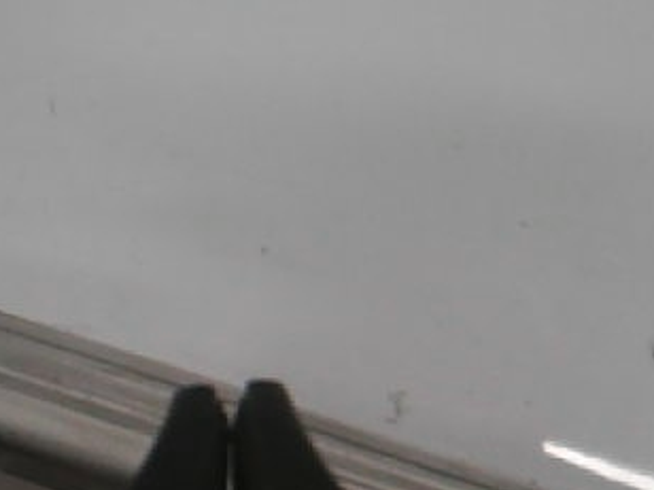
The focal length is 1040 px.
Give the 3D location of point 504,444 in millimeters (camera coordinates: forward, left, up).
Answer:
(168, -27, -31)

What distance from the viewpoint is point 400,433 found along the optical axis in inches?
6.68

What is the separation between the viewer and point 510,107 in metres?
0.17

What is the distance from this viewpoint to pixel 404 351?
0.17 m

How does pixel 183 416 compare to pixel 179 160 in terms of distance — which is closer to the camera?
pixel 183 416

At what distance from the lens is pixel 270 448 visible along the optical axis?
0.10 metres

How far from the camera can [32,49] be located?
179 mm

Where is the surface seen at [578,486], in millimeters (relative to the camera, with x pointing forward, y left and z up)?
(166, -38, -36)

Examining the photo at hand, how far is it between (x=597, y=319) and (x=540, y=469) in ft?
0.08

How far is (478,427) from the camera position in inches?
6.63

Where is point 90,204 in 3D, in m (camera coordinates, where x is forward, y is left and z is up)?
(0.177, 0.041, 0.007)

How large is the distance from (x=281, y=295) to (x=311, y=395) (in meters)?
0.02

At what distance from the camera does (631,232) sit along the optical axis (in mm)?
167

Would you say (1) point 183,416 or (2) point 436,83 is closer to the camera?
(1) point 183,416

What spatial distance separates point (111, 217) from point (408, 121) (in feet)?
0.17

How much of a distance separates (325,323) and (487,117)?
0.140 feet

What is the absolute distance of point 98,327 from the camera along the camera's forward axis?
0.576 feet

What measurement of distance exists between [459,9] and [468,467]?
0.241 feet

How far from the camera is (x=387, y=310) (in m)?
0.17

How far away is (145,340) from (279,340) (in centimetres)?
2.3
